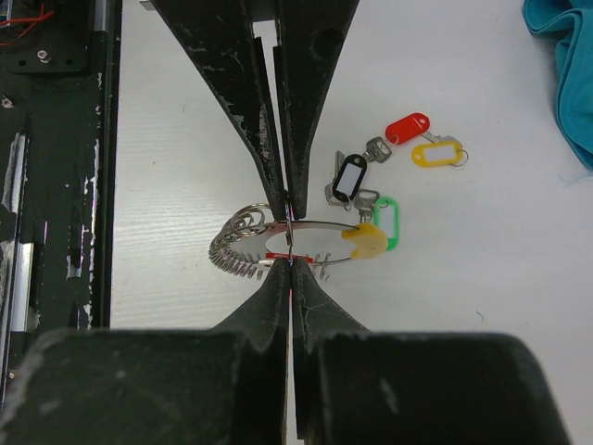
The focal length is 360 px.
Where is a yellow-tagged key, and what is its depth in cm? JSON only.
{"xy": [447, 152], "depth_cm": 34.2}
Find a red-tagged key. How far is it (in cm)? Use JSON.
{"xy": [414, 124], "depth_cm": 34.3}
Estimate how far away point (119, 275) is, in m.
0.294
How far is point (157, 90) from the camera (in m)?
0.338
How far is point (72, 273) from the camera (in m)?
0.289
